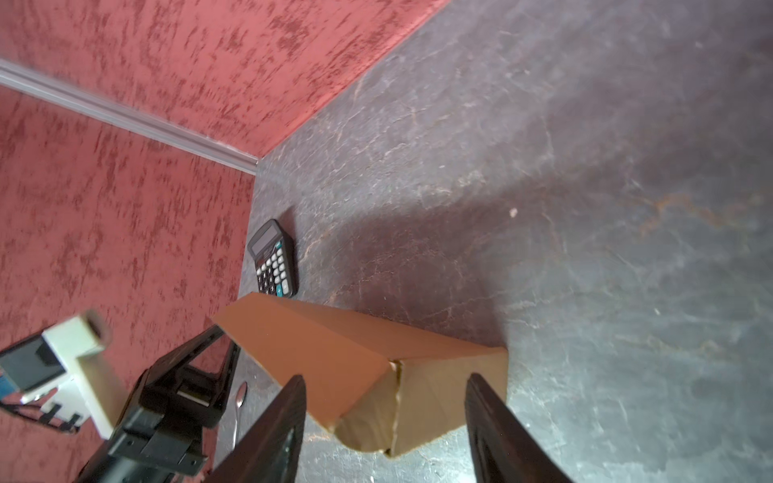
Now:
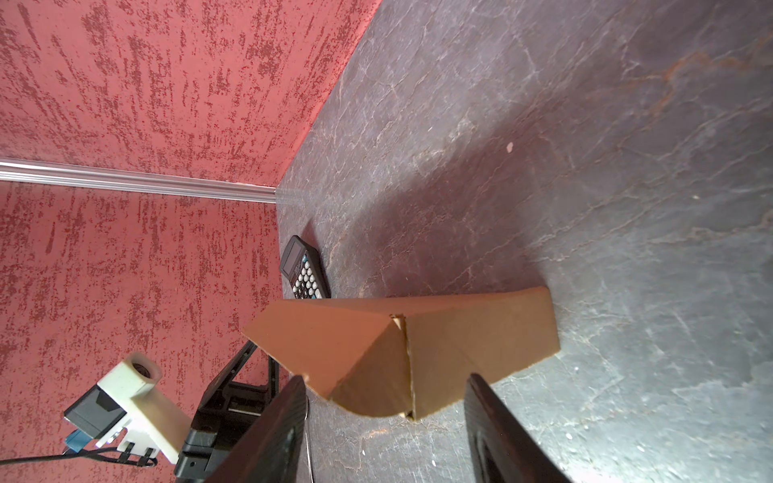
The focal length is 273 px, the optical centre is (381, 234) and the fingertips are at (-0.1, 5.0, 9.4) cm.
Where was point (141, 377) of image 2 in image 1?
[94, 338]
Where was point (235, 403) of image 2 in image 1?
[186, 387]
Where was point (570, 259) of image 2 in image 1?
[543, 329]
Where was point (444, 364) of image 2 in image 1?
[422, 412]
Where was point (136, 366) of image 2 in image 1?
[91, 325]
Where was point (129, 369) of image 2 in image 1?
[83, 327]
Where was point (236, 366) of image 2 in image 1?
[197, 349]
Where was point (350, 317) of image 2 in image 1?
[346, 346]
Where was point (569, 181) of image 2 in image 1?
[558, 262]
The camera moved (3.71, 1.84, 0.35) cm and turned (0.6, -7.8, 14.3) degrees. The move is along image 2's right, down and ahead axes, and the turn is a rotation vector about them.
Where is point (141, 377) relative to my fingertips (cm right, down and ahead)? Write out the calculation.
Same point in image 1: (94, 338)
Lens distortion: small
With the camera's turn undone = (94, 338) rotated by (-0.6, 7.8, -14.3) degrees = (191, 386)
Parallax in x = 191 − 141 = 50 px
Pixels from centre = 191 − 381 = -190 px
Depth = (focal length × move right − pixels from centre × move ahead) / parallax = (273 × 3.71 − (-190) × 0.35) / 50 = (1012.83 − (-66.5)) / 50 = 1079.33 / 50 = 21.6 cm
Right of the camera ≈ -19.1 cm
Down from the camera ≈ 10.7 cm
From the fingertips = (right, down, depth) − fingertips = (-19.1, 10.7, 21.6) − (-0.1, 5.0, 9.4) = (-19.0, 5.7, 12.2) cm
If I closed now, would that point be between the fingertips? no
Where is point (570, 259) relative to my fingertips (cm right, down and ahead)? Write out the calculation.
Same point in image 1: (543, 329)
Lens distortion: small
With the camera's turn undone = (543, 329) rotated by (-0.6, 7.8, -14.3) degrees = (620, 290)
Parallax in x = 620 − 570 = 50 px
Pixels from centre = 620 − 381 = 239 px
Depth = (focal length × move right − pixels from centre × move ahead) / parallax = (273 × 3.71 − 239 × 0.35) / 50 = (1012.83 − 83.65) / 50 = 929.18 / 50 = 18.6 cm
Right of the camera = (x − centre x) × depth / focal length = (570 − 381) × 18.6 / 273 = 12.9 cm
Down from the camera = (y − centre y) × depth / focal length = (259 − 234) × 18.6 / 273 = 1.7 cm
From the fingertips = (right, down, depth) − fingertips = (12.9, 1.7, 18.6) − (-0.1, 5.0, 9.4) = (13.0, -3.3, 9.2) cm
If I closed now, would that point be between the fingertips? no
